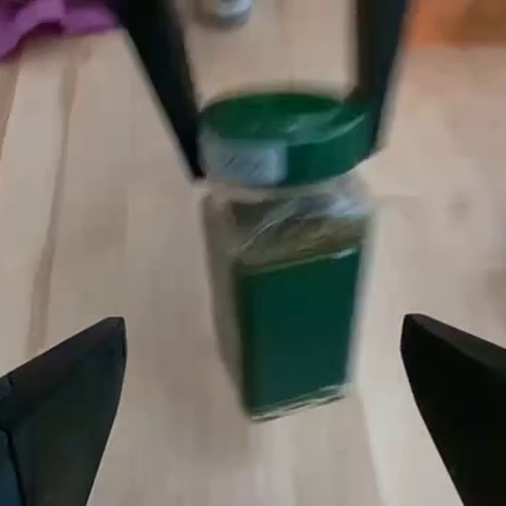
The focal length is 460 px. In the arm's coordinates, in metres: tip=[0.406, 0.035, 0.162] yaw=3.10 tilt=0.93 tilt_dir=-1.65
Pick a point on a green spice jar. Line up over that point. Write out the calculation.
Green spice jar: pixel (287, 253)
Where the gripper would land: (249, 376)
Offset right in the picture ~ 0.007 m
Offset up in the picture ~ 0.021 m
Picture right, in the arm's axes = (cos(yaw), sin(yaw)) = (cos(3.10), sin(3.10)) = (-0.999, 0.042)
Picture up, in the arm's axes = (-sin(yaw), cos(yaw)) = (-0.042, -0.999)
Move = offset right * picture right + offset up * picture up = 0.007 * (-0.999, 0.042) + 0.021 * (-0.042, -0.999) = (-0.008, -0.021) m
Target = tip + move = (0.406, 0.035) + (-0.008, -0.021) = (0.398, 0.014) m
Length of the move = sqrt((-0.008)**2 + (-0.021)**2) = 0.022 m
Already lined up (within 0.02 m)? 0.022 >= 0.02, so no
